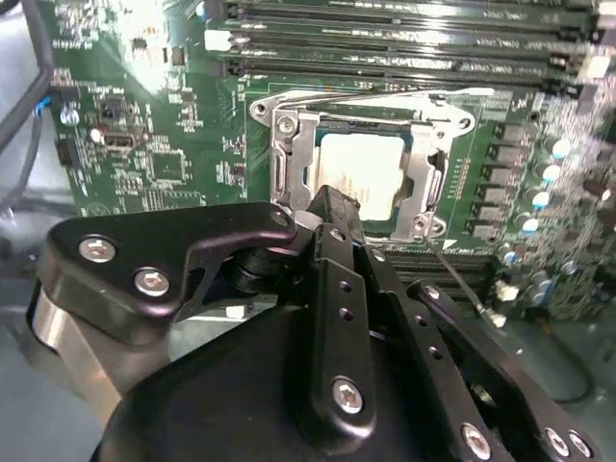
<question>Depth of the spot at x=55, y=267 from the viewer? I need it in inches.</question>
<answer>Roughly 2.6 inches.</answer>
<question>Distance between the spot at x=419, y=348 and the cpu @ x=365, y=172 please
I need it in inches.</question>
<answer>Roughly 4.3 inches.</answer>
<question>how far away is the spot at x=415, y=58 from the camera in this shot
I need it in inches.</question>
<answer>Roughly 6.4 inches.</answer>
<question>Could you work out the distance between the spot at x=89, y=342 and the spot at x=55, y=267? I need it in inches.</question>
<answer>Roughly 0.6 inches.</answer>
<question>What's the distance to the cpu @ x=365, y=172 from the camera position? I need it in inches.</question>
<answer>Roughly 7.1 inches.</answer>
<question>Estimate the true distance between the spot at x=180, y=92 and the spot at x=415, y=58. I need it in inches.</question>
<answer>Roughly 4.1 inches.</answer>
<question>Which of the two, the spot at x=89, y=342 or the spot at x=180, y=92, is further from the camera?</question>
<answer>The spot at x=180, y=92.</answer>
